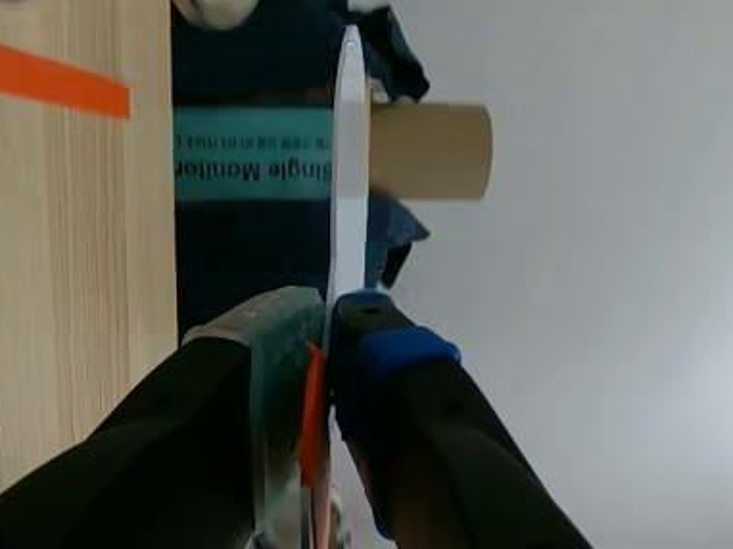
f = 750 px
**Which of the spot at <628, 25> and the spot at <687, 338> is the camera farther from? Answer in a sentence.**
I'd go with the spot at <687, 338>.

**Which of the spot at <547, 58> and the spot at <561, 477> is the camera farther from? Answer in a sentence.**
I'd go with the spot at <561, 477>.

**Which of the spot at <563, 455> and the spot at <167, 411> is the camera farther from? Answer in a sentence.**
I'd go with the spot at <563, 455>.

